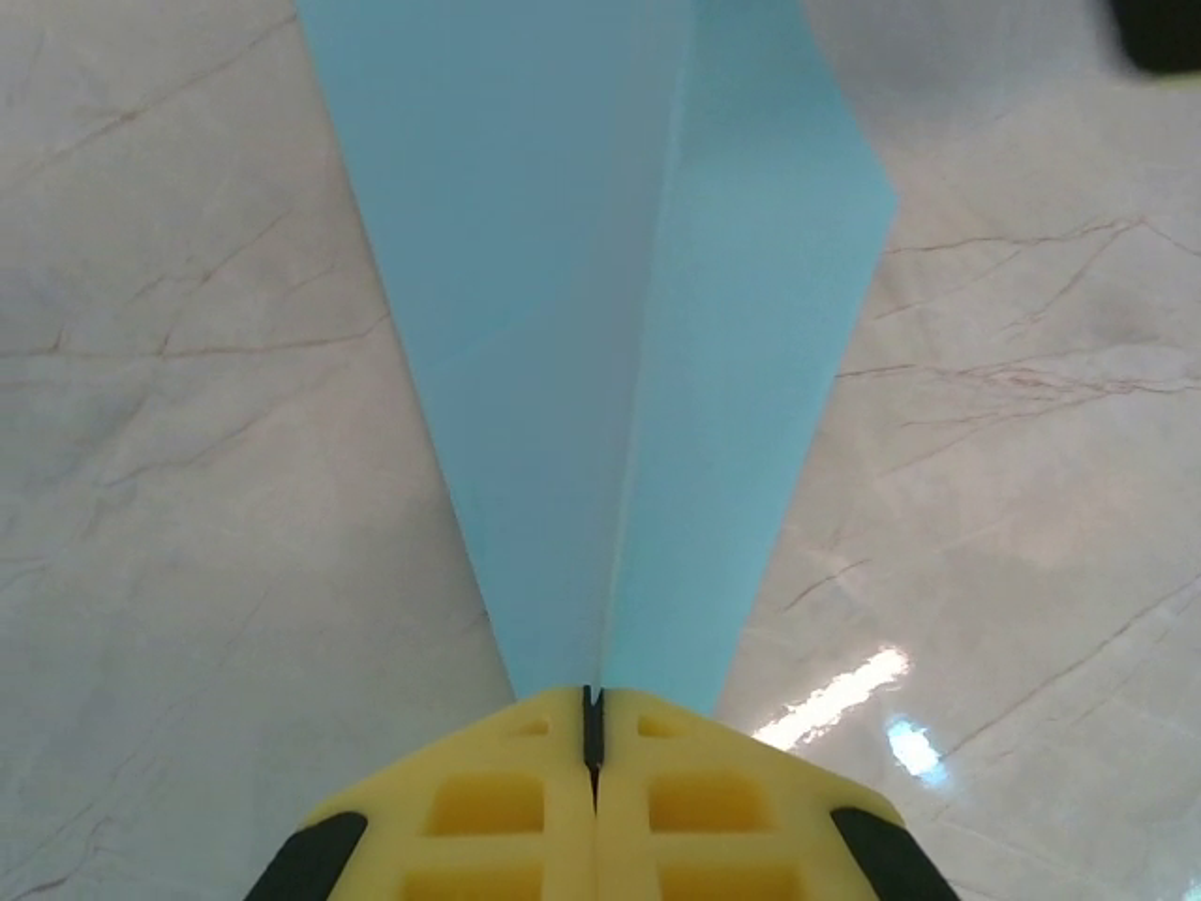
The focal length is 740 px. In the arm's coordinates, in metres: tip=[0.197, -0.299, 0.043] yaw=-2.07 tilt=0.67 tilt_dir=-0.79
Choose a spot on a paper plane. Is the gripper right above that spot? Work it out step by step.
Paper plane: pixel (601, 338)
Spot straight below the gripper: (557, 701)
Error right in the picture ≈ 0.007 m
Error up in the picture ≈ 0.060 m
Picture right, in the arm's axes = (cos(yaw), sin(yaw)) = (cos(-2.07), sin(-2.07)) = (-0.479, -0.878)
Picture up, in the arm's axes = (-sin(yaw), cos(yaw)) = (0.878, -0.479)
Move = error right × picture right + error up × picture up = 0.007 × (-0.479, -0.878) + 0.060 × (0.878, -0.479) = (0.049, -0.035) m
Target = tip + move = (0.197, -0.299) + (0.049, -0.035) = (0.246, -0.334) m
Distance to move = √(0.049² + (-0.035)²) = 0.060 m
Lined up (within 0.02 m)? 0.060 ≥ 0.02, so no
